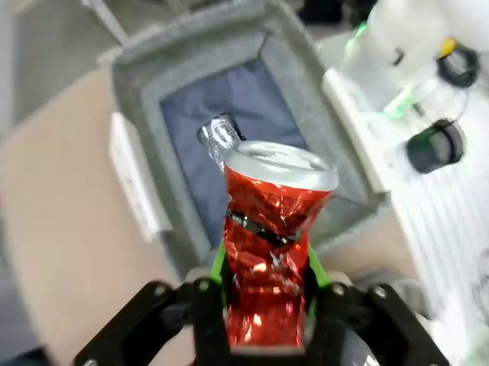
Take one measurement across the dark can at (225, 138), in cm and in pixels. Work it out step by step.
Actual span ≈ 4.5 cm
Opposite edges: (208, 151), (238, 130)
Apparent span = sqrt((238 - 208)^2 + (151 - 130)^2) = 37 px
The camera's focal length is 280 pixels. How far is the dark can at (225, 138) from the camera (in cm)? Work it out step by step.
Distance from the camera = focal length * actual span / apparent span = 280 * 4.5 / 37 = 34.1 cm
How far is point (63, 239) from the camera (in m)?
0.35
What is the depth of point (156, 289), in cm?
10.4
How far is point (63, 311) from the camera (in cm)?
33.9
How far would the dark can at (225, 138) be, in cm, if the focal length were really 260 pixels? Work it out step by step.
Distance from the camera = focal length * actual span / apparent span = 260 * 4.5 / 37 = 31.6 cm
